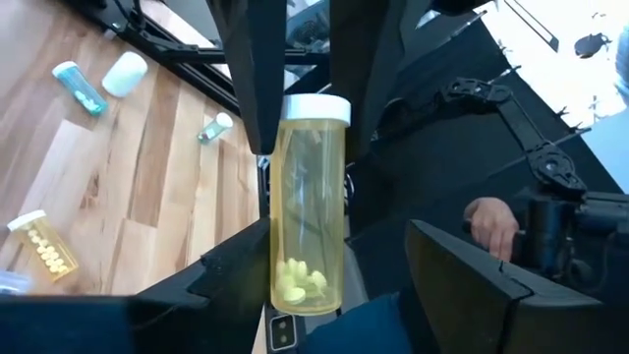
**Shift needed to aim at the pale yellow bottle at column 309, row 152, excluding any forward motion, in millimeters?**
left 12, then up 29

